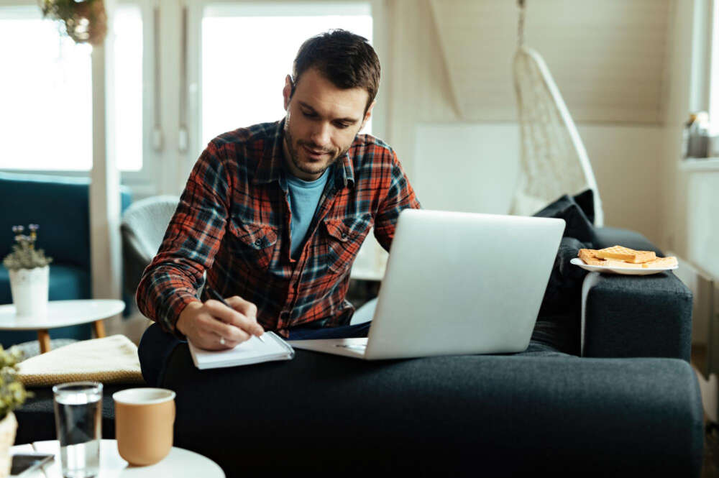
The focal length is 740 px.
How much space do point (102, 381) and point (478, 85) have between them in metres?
2.82

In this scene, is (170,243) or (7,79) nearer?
(170,243)

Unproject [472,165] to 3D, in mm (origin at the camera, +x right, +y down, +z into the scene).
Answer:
(592, -383, 3865)

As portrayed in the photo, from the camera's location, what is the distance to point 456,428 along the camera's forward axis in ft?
3.14

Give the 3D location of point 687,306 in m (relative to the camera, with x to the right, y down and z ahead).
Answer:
(0.59, 0.12, 1.33)

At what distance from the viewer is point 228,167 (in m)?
1.47

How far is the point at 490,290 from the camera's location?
3.63ft

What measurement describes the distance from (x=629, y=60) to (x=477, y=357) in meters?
3.04

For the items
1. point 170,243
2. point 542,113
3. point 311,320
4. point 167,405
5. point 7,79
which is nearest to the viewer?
point 167,405

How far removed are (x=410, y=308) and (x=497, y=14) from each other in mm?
2923

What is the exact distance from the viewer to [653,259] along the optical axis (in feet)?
4.94

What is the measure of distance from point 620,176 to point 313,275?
262cm

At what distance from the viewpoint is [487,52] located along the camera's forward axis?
3.71m

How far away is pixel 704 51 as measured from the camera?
9.83ft

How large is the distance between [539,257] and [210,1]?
3.34m

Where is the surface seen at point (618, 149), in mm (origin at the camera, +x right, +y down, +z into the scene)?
(1303, -448, 3717)

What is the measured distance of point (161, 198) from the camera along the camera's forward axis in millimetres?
3582

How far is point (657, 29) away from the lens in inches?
140

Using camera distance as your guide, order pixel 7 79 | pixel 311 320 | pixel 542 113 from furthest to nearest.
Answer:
1. pixel 7 79
2. pixel 542 113
3. pixel 311 320

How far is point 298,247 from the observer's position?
1.55 m

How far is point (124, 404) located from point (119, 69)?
3.57 m

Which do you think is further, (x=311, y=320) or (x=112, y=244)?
(x=112, y=244)
